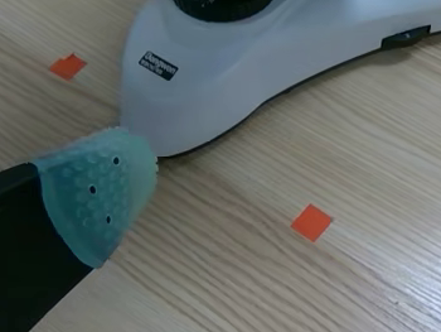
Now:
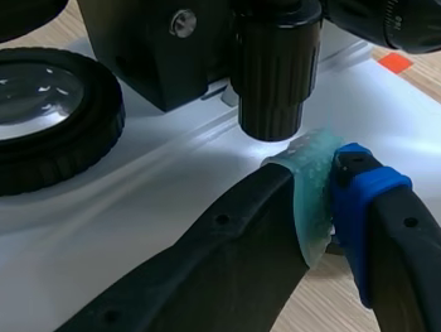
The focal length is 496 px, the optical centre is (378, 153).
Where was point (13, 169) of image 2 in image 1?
[242, 4]
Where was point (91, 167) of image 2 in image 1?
[269, 2]
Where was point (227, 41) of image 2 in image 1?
out of view
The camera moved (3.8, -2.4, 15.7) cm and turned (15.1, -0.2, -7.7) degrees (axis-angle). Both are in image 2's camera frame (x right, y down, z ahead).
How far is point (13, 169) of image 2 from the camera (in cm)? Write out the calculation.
In image 1: (242, 4)
Lens distortion: too large to triangulate
Depth by eye: about 14.5 cm
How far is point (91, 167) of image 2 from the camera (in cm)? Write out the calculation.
In image 1: (269, 2)
Lens distortion: small
Corrected for the turn = (269, 2) rotated by (-15.1, 0.2, 7.7) degrees = (287, 125)
Shift in x = 287 - 91 = 196 px
Pixels from centre = 287 - 378 = -91 px
Depth = (focal length * move right - pixels from centre * move ahead) / shift = (496 * 3.8 - (-91) * 15.7) / 196 = (1884.8 - (-1428.7)) / 196 = 3313.5 / 196 = 16.9 cm
